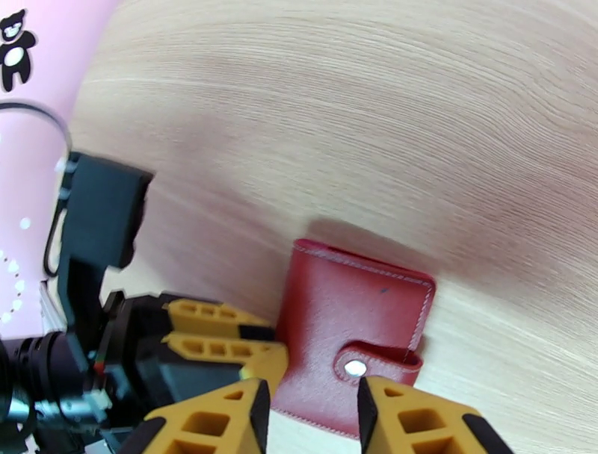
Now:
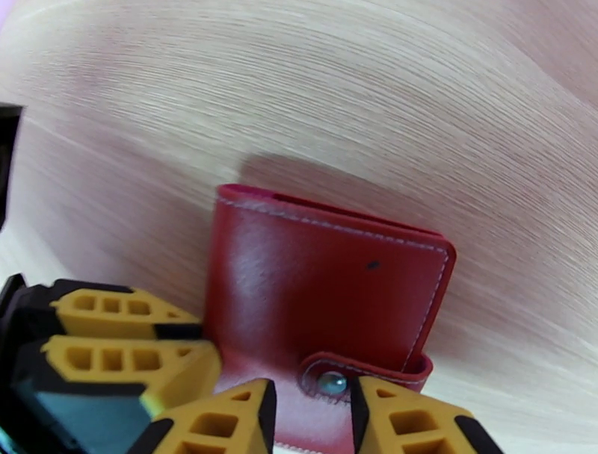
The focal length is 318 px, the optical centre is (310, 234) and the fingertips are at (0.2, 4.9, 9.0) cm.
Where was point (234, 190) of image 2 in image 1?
[306, 243]
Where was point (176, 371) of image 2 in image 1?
[262, 358]
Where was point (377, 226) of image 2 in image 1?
[387, 267]
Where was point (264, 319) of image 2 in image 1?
[317, 325]
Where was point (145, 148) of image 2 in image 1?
[248, 214]
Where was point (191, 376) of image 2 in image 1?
[272, 362]
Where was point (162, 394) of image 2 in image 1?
[254, 370]
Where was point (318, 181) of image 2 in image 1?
[362, 240]
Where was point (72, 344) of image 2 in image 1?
[187, 339]
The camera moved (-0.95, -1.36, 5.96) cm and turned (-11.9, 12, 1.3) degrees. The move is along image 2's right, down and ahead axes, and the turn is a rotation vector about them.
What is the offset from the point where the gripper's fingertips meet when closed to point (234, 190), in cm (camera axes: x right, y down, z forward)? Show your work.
In image 1: (306, 243)
Lens distortion: too large to triangulate
Depth ≈ 9.4 cm
Right of the camera = (x - centre x) × depth / focal length = (234 - 310) × 9.4 / 318 = -2.2 cm
Down from the camera = (y - centre y) × depth / focal length = (190 - 234) × 9.4 / 318 = -1.3 cm
From the fingertips = (right, down, depth) - fingertips = (-2.2, -1.3, 9.4) - (0.2, 4.9, 9.0) = (-2.4, -6.2, 0.4) cm
Would the fingertips close on that exact spot? no
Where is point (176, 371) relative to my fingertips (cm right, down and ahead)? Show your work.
In image 1: (262, 358)
Lens distortion: too large to triangulate
Depth ≈ 8.3 cm
Right of the camera ≈ -4.1 cm
Down from the camera ≈ 4.2 cm
From the fingertips = (right, down, depth) - fingertips = (-4.1, 4.2, 8.3) - (0.2, 4.9, 9.0) = (-4.3, -0.7, -0.7) cm
Would the fingertips close on that exact spot? maybe
